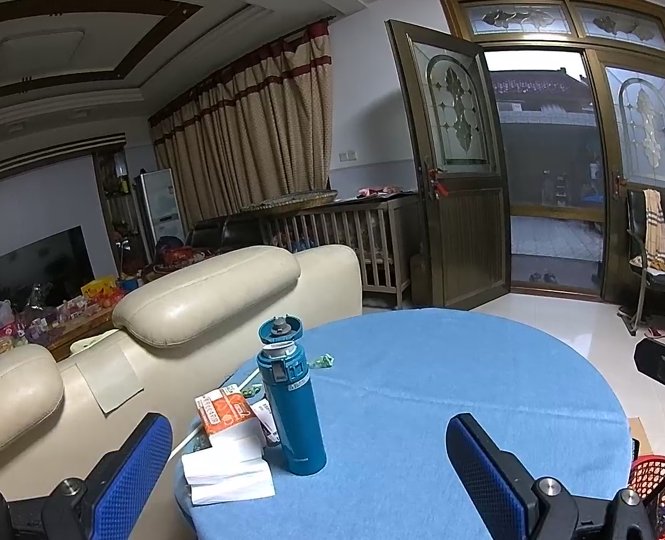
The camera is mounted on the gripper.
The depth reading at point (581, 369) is 1.8 feet.
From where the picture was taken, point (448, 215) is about 6.9 feet away.
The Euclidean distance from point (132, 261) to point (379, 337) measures 12.3 feet.
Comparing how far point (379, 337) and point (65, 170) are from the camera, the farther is point (65, 170).
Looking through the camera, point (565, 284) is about 8.3 feet away.
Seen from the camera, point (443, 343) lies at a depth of 2.5 feet.
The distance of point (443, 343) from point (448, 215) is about 5.0 feet.
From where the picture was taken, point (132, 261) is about 11.7 feet away.
